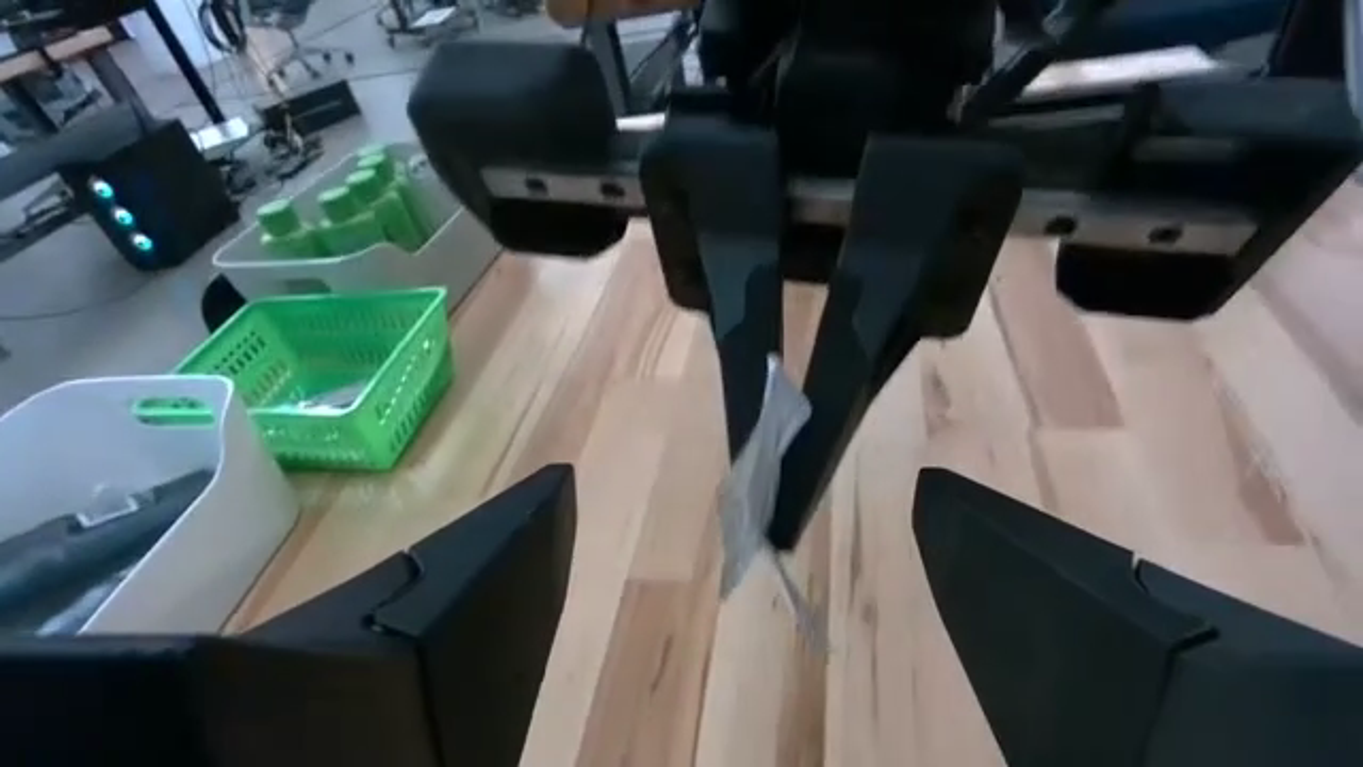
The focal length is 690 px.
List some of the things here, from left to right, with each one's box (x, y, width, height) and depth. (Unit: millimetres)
1. white plastic bin: [0, 375, 298, 258], 362 mm
2. black computer tower: [60, 121, 179, 150], 3012 mm
3. green plastic basket: [177, 288, 277, 183], 469 mm
4. green bottle: [256, 200, 70, 58], 466 mm
5. green bottle: [317, 187, 68, 69], 464 mm
6. green bottle: [347, 170, 79, 84], 486 mm

